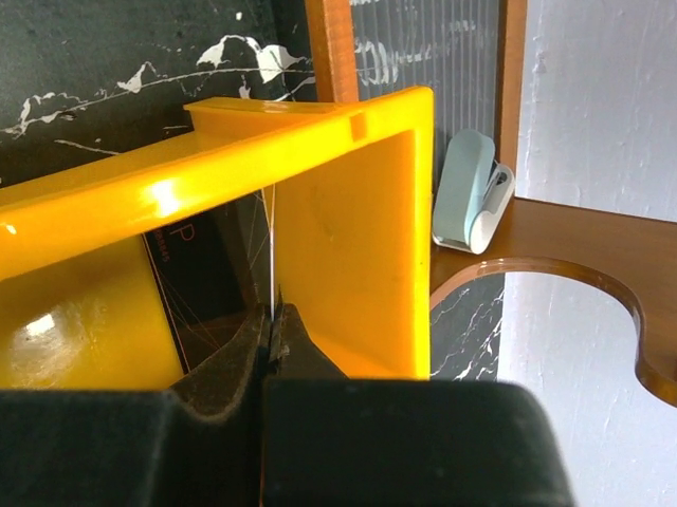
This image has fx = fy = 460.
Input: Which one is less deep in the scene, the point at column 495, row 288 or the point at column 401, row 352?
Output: the point at column 401, row 352
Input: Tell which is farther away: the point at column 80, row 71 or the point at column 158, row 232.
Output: the point at column 158, row 232
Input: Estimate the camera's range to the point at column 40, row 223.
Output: 69 mm
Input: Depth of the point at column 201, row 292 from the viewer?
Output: 182 mm
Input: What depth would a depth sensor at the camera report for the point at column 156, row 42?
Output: 149 mm
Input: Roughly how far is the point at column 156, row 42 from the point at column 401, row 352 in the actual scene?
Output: 140 mm
